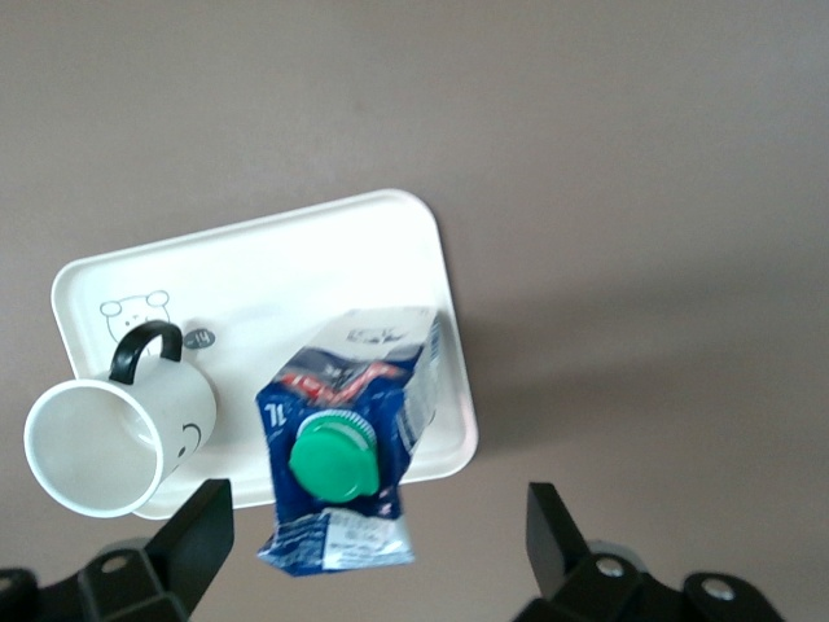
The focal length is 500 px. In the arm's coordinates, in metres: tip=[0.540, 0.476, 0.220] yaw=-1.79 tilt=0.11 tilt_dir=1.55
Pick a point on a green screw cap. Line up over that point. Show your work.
Green screw cap: pixel (333, 456)
Where the gripper would land: (401, 445)
Error right in the picture ≈ -0.024 m
Error up in the picture ≈ 0.001 m
Picture right, in the arm's axes = (cos(yaw), sin(yaw)) = (cos(-1.79), sin(-1.79)) = (-0.217, -0.976)
Picture up, in the arm's axes = (-sin(yaw), cos(yaw)) = (0.976, -0.217)
Move = error right * picture right + error up * picture up = -0.024 * (-0.217, -0.976) + 0.001 * (0.976, -0.217) = (0.006, 0.023) m
New position = tip + move = (0.540, 0.476) + (0.006, 0.023) = (0.546, 0.499) m
Distance to move = sqrt(0.006^2 + 0.023^2) = 0.024 m
Lined up already (within 0.02 m)? 0.024 >= 0.02, so no
